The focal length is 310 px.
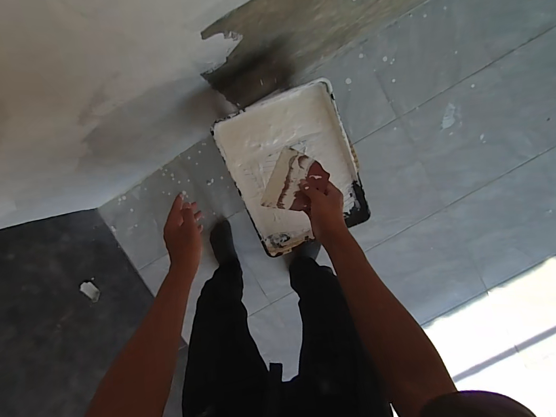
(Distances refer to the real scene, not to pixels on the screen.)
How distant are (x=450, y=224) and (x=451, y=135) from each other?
0.34m

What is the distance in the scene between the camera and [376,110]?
45.41 inches

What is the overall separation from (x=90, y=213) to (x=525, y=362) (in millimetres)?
1974

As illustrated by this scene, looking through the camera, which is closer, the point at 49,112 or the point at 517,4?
the point at 49,112

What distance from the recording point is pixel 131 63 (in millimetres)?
449

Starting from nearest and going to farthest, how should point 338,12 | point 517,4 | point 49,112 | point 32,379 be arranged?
point 49,112, point 338,12, point 517,4, point 32,379

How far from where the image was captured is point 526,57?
110.0cm

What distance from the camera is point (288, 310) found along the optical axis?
4.100 ft

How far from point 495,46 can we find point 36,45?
1.33 metres

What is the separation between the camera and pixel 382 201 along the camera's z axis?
3.968ft

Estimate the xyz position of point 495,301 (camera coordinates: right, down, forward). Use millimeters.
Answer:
(866, 371, 1230)

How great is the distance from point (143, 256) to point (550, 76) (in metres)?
1.68

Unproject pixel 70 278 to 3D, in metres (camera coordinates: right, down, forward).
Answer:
(-0.886, 0.300, 1.324)

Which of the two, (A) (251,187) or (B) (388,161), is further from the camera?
(B) (388,161)

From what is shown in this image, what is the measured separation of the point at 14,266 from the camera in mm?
1298

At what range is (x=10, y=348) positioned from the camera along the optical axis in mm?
1375

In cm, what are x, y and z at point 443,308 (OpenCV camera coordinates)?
(65.7, 39.6, 122.5)

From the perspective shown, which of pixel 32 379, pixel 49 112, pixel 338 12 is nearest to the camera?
pixel 49 112

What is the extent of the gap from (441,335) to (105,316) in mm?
1447

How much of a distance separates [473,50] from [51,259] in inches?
72.08

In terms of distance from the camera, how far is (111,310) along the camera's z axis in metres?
1.35

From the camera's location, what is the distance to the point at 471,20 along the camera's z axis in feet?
3.58

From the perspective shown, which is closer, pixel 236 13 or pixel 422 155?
pixel 236 13
